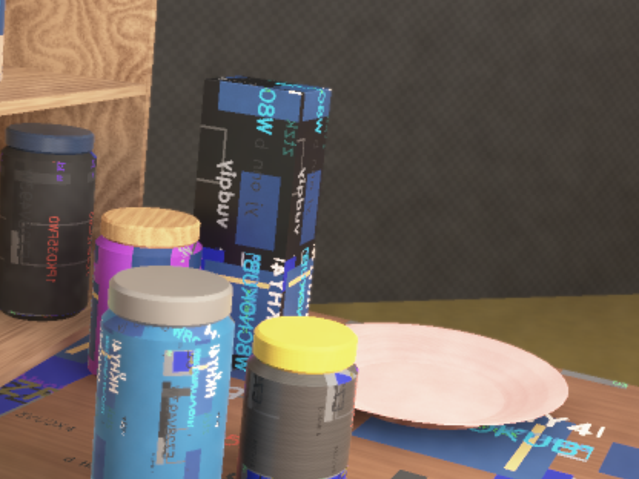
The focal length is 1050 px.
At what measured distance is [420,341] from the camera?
35.07 inches

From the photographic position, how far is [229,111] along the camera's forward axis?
31.11 inches

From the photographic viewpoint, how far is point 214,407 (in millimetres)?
512

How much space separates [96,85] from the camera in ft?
2.82

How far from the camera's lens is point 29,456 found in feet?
2.14

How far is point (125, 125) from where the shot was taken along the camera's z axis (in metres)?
0.92

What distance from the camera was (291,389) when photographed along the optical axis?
544 mm

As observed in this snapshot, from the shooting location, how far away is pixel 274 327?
568mm
